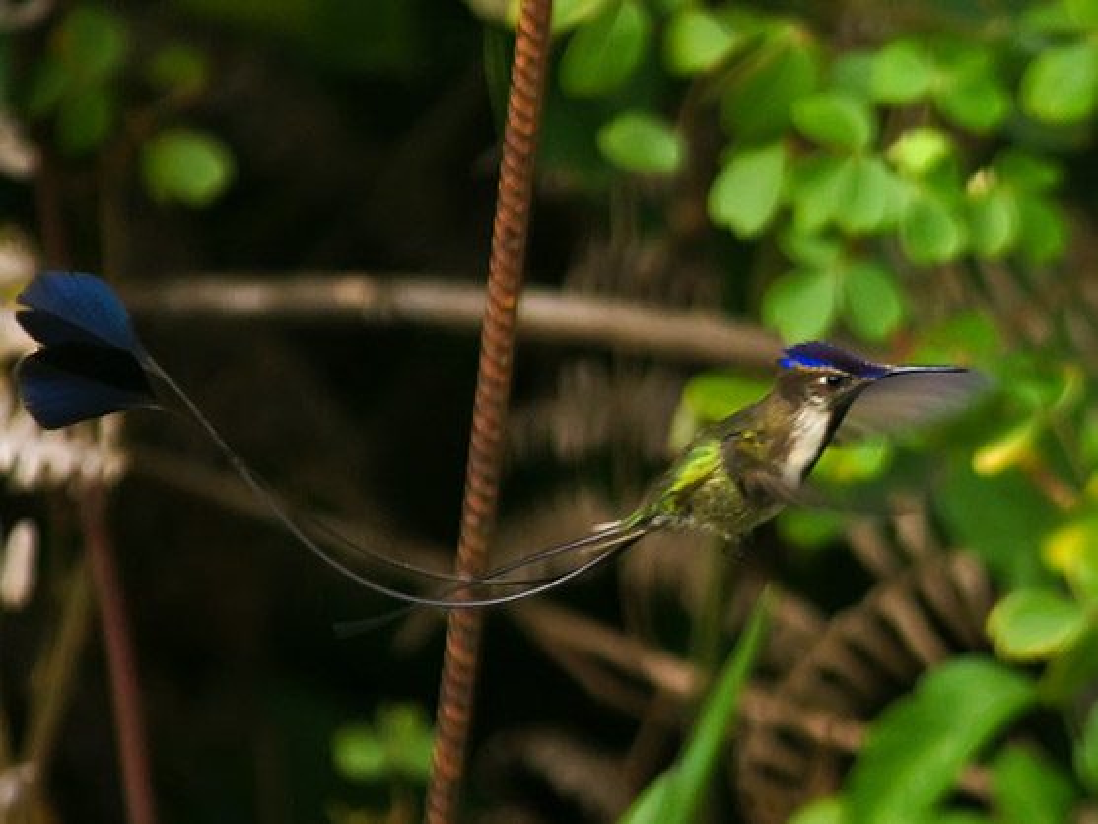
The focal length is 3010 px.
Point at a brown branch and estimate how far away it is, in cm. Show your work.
Location: (454, 314)
Opposite edges: (129, 284), (779, 343)
Apparent size = sqrt((779 - 129)^2 + (343 - 284)^2) = 653 px
Real size: about 14.5 cm
Distance = focal length * real size / apparent size = 3010 * 14.5 / 653 = 66.8 cm
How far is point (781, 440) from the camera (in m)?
0.417
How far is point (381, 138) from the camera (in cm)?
83.7
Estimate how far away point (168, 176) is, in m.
0.683
